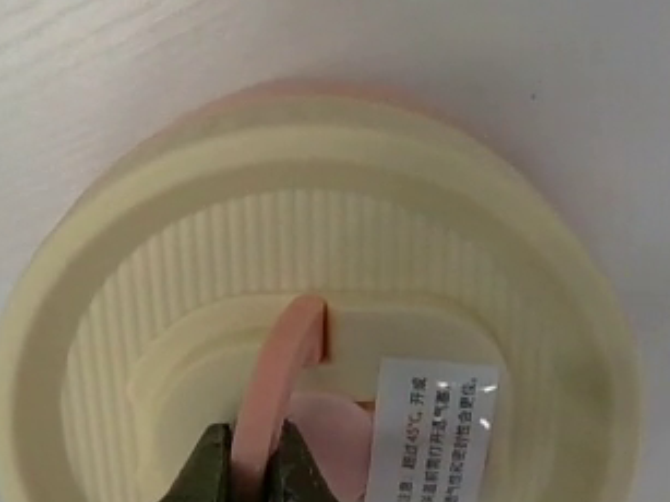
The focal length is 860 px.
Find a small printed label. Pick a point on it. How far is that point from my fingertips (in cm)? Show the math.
Where the fingertips would meet: pixel (253, 435), depth ≈ 14.9 cm
Small printed label: pixel (433, 426), depth ≈ 14.9 cm
Forward = object depth - fingertip depth = 14.9 - 14.9 = 0.0 cm
Right of the fingertips ≈ 3.1 cm
Down from the fingertips ≈ -0.1 cm
Distance = sqrt(forward^2 + right^2 + down^2) = sqrt(0.0^2 + 3.1^2 + (-0.1)^2) = 3.1 cm
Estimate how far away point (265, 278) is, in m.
0.142
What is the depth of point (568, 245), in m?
0.136
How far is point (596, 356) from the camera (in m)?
0.142
